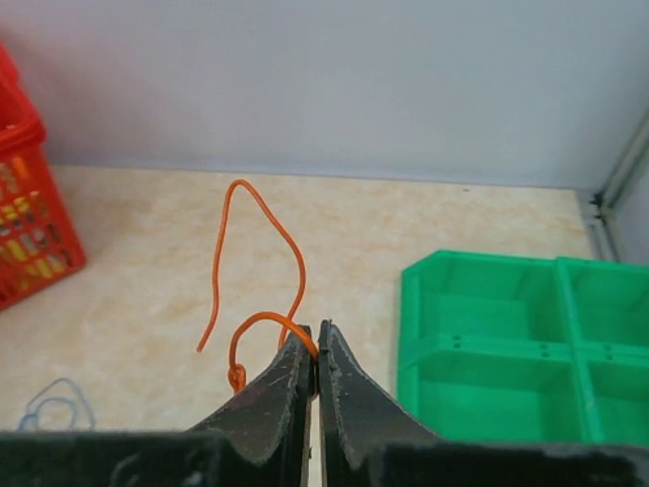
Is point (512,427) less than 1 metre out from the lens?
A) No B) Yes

B

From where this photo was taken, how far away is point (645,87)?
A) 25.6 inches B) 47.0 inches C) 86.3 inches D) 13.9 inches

A

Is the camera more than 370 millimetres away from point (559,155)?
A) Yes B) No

A

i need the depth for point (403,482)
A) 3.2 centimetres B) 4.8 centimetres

A

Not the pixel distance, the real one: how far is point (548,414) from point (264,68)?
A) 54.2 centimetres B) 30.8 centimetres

A

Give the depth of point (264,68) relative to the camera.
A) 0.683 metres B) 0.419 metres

A

